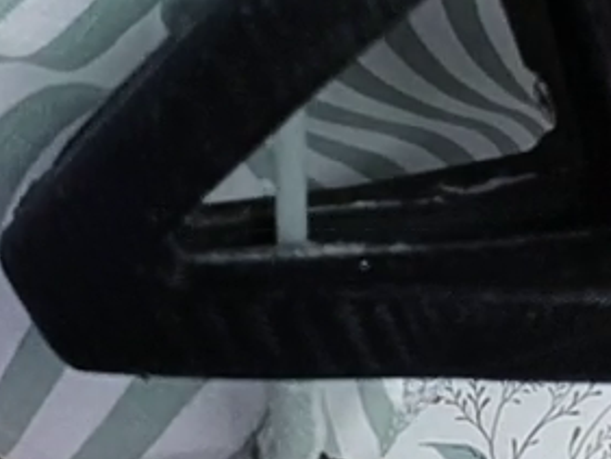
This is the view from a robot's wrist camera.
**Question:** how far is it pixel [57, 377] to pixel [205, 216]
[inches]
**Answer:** 2.1 inches

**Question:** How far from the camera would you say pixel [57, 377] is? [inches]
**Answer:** 4.2 inches

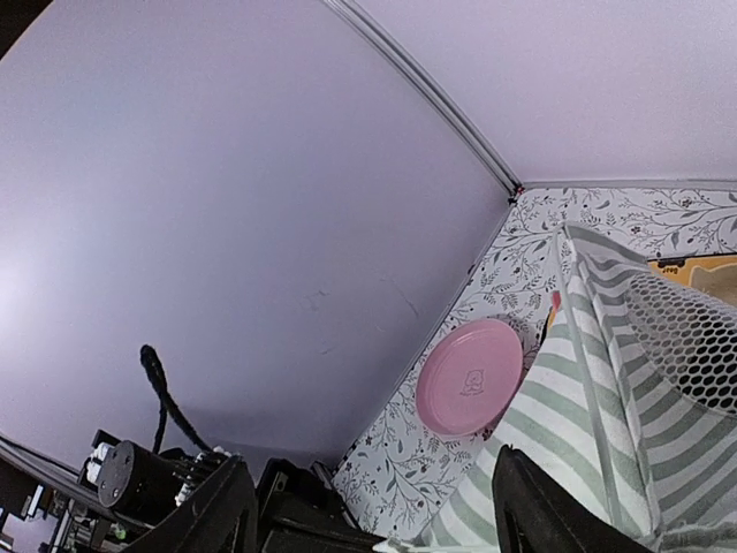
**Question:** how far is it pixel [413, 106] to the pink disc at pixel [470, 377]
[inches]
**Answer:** 20.1 inches

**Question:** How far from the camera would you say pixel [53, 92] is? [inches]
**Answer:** 17.2 inches

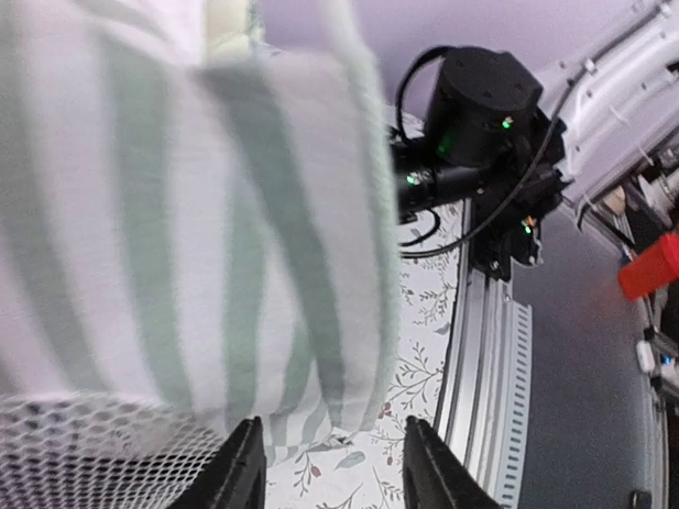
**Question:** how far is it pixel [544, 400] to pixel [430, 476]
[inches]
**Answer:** 16.8 inches

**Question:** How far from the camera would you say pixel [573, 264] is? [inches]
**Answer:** 22.7 inches

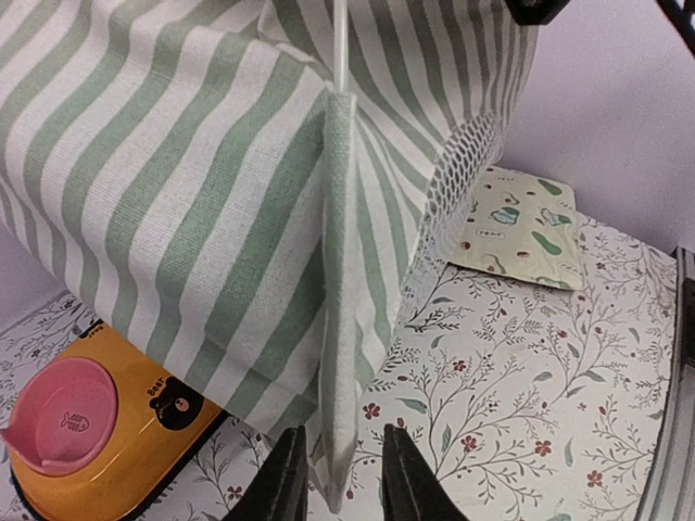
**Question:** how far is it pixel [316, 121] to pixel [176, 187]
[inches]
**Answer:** 1.6 inches

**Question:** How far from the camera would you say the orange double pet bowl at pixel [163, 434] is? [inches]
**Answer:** 10.6 inches

